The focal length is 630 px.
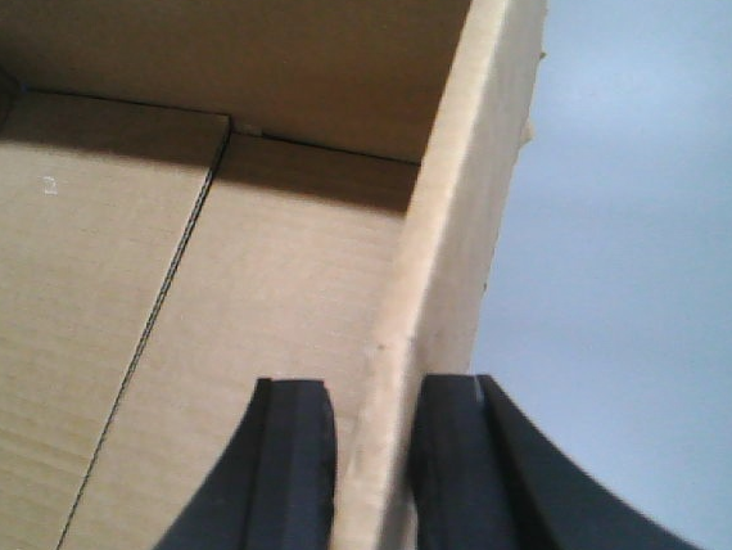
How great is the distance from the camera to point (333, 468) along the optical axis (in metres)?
0.10

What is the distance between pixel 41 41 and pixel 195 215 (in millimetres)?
118

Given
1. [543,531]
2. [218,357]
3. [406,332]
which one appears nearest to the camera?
[543,531]

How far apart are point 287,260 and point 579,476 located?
247 mm

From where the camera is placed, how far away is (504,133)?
15.2 cm

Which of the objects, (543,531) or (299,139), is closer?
(543,531)

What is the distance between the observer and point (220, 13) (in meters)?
0.26

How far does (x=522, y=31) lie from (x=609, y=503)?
0.354 feet

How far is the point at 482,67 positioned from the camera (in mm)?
116

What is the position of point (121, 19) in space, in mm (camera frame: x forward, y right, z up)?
(287, -111, 116)

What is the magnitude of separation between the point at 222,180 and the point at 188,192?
0.02 meters

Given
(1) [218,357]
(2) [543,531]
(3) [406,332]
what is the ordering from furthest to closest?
(1) [218,357], (3) [406,332], (2) [543,531]

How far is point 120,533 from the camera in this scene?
28.3cm

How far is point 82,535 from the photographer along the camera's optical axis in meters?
0.29

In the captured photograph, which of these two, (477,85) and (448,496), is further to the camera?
(477,85)

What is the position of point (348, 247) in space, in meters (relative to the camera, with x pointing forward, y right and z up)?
(0.316, -0.009, 0.014)

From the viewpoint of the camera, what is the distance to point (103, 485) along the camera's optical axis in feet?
0.96

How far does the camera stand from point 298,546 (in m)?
0.07

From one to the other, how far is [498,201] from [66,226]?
0.831 feet

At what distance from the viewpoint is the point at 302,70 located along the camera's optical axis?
0.28 meters

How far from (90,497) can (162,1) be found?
0.22m

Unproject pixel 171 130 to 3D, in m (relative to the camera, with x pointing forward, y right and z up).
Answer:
(0.352, -0.108, 0.080)

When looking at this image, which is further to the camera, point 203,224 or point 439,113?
point 203,224
